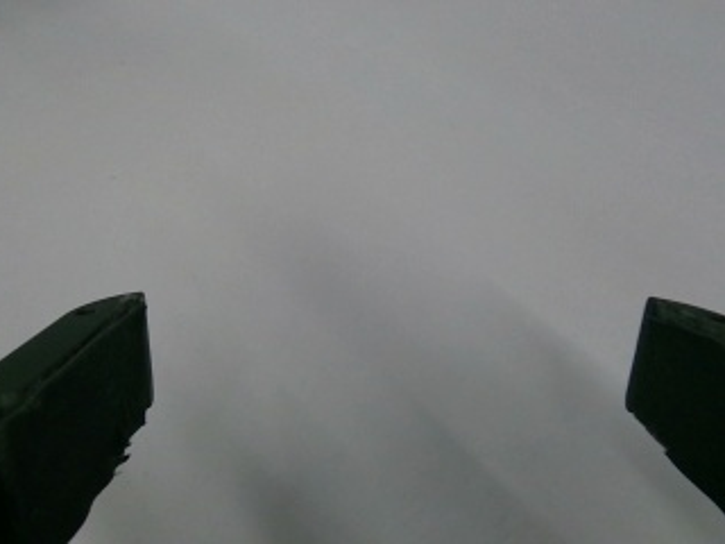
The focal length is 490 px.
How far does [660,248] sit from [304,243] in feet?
0.394

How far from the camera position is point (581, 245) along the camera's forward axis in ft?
0.554

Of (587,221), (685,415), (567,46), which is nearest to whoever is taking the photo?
(685,415)

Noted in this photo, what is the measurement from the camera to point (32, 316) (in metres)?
0.139

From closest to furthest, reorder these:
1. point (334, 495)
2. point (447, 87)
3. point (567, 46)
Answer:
point (334, 495)
point (447, 87)
point (567, 46)

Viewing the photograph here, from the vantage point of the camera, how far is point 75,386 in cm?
6.6

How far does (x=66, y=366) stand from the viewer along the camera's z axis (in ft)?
0.212

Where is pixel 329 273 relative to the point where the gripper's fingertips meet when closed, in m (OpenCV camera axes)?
(-0.014, -0.006, 0.042)

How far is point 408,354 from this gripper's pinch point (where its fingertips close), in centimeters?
3.4

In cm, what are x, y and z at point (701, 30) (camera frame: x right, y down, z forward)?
(17.7, -12.6, 26.4)

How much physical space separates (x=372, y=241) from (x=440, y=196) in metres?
0.033

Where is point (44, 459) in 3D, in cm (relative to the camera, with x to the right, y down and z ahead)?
(-4.0, 2.4, 6.0)

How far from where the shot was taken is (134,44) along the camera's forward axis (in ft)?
0.726

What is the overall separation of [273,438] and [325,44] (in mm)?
184

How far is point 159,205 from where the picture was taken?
166mm

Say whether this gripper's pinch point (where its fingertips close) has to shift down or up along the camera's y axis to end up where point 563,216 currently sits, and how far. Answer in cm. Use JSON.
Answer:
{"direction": "up", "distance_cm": 2.6}

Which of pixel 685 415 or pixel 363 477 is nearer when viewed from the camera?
pixel 685 415

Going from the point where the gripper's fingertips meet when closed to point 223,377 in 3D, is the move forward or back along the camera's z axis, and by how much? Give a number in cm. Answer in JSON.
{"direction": "forward", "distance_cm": 1.9}

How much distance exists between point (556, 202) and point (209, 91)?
14.5 cm

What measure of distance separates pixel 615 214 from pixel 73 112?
0.211 m

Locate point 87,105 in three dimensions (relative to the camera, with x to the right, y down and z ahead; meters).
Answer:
(-0.112, -0.068, 0.195)

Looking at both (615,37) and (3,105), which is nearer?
(3,105)

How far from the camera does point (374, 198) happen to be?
6.88 inches

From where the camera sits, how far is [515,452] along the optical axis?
12.6 cm

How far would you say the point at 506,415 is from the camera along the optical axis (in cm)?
13.2

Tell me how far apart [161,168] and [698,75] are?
9.65 inches

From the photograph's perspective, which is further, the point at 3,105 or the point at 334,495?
the point at 3,105
